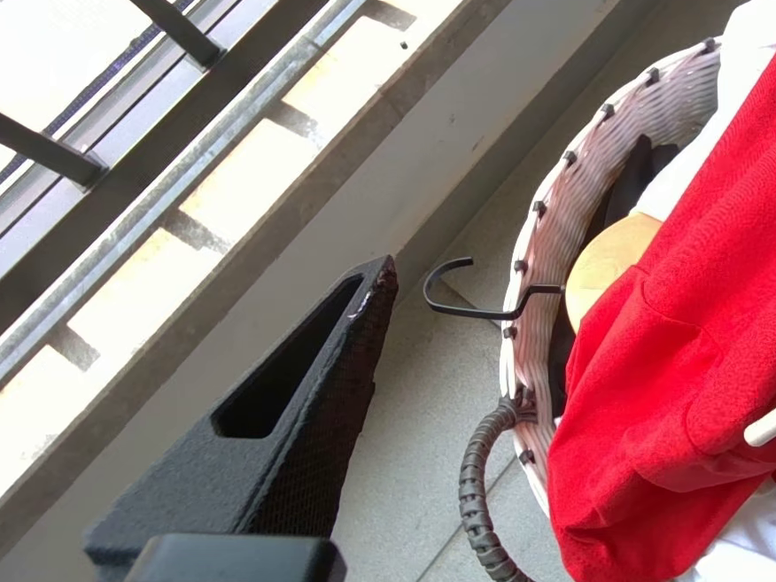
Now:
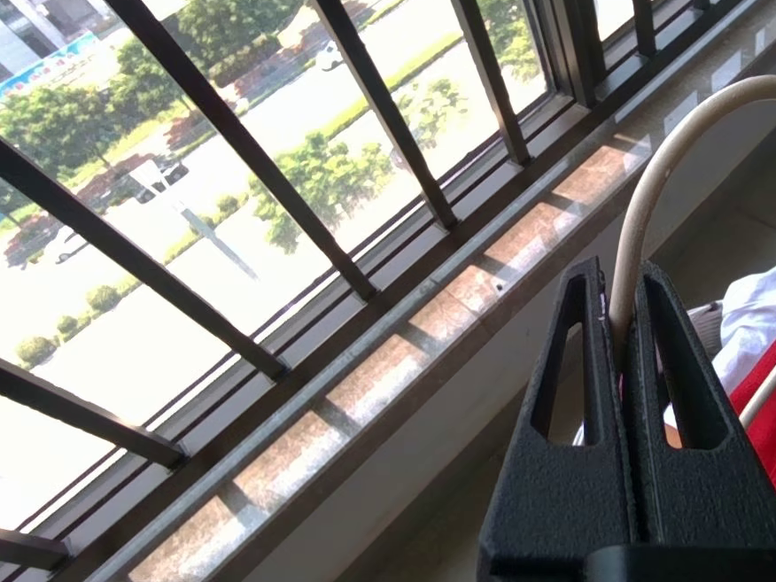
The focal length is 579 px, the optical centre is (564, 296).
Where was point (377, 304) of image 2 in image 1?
[227, 73]
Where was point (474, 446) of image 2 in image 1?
[397, 264]
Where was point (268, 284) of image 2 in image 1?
[34, 35]
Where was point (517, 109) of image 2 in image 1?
out of view
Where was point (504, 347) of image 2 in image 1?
[420, 135]
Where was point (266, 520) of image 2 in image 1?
[124, 369]
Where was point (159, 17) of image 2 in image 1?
out of view
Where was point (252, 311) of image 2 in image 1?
[18, 79]
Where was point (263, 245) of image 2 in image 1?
out of view
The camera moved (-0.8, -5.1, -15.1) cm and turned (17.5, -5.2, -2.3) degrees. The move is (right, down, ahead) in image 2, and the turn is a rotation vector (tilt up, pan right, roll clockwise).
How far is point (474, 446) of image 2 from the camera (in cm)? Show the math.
Match in image 1: (397, 264)
Lens distortion: small
With the camera's turn undone = (397, 264) rotated by (-17.5, 5.2, 2.3) degrees = (447, 437)
Parallax in x = 447 - 474 = -27 px
Pixels from centre = 447 - 564 = -117 px
Depth = (focal length · move right - pixels from centre · move ahead) / parallax = (579 · (-0.8) - (-117) · (-15.1)) / (-27) = (-463.2 - 1766.7) / (-27) = -2229.9 / (-27) = 82.6 cm
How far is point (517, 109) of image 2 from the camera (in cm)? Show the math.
Match in image 1: out of view, so can't triangulate
Depth by eye ≈ 79.8 cm
